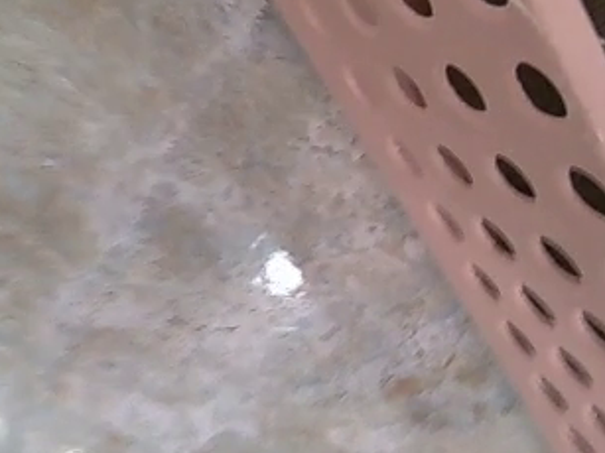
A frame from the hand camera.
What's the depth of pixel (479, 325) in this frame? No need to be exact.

about 0.17 meters

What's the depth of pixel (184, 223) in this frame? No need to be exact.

about 0.15 meters

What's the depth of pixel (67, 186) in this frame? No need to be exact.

about 0.14 meters

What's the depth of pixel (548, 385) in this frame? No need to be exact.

about 0.16 meters

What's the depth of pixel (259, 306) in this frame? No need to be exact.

about 0.16 meters

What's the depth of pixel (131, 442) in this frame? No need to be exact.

about 0.15 meters

